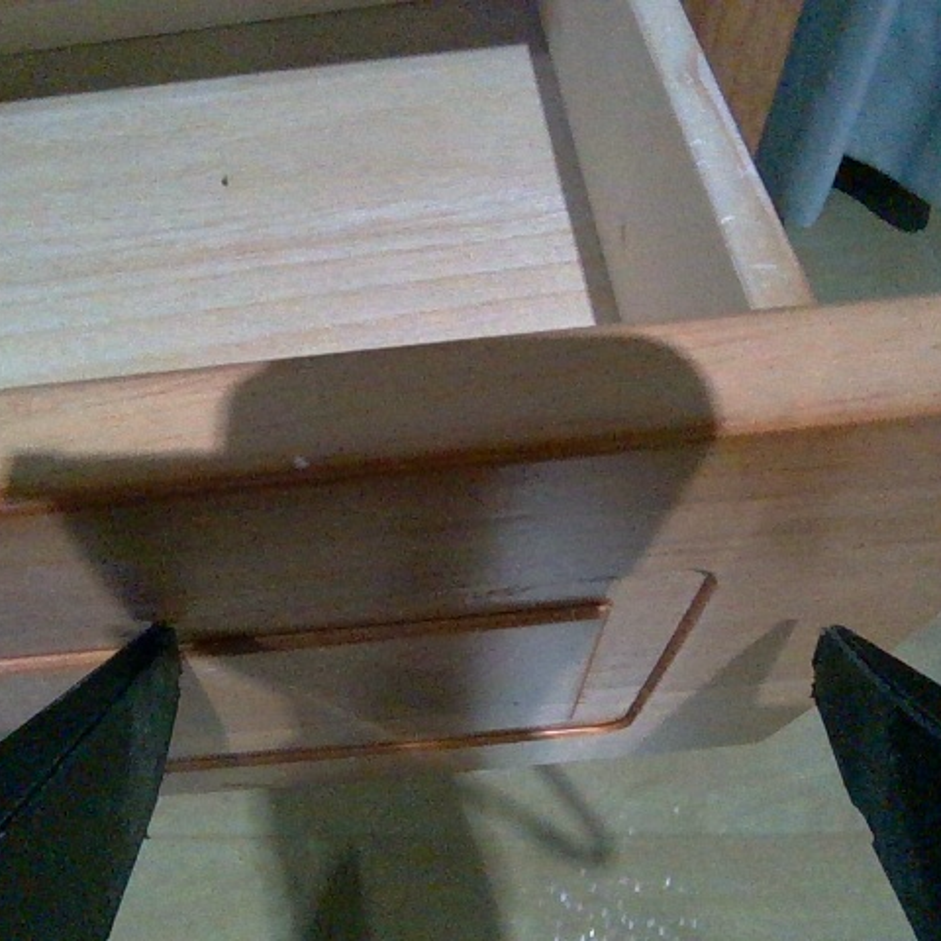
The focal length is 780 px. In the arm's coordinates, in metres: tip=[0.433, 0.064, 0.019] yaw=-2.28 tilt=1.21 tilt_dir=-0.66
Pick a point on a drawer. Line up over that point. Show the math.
Drawer: at (516, 485)
Spot straight below the gripper: (489, 654)
Gap right in the picture: about 0.004 m
Gap up in the picture: about 0.001 m
Picture right, in the arm's axes = (cos(yaw), sin(yaw)) = (cos(-2.28), sin(-2.28)) = (-0.651, -0.759)
Picture up, in the arm's axes = (-sin(yaw), cos(yaw)) = (0.759, -0.651)
Move = gap right * picture right + gap up * picture up = 0.004 * (-0.651, -0.759) + 0.001 * (0.759, -0.651) = (-0.002, -0.004) m
Target = tip + move = (0.433, 0.064) + (-0.002, -0.004) = (0.431, 0.060) m
Length of the move = sqrt((-0.002)^2 + (-0.004)^2) = 0.004 m
Lined up before moving (within 0.02 m)? 0.004 < 0.02, so yes
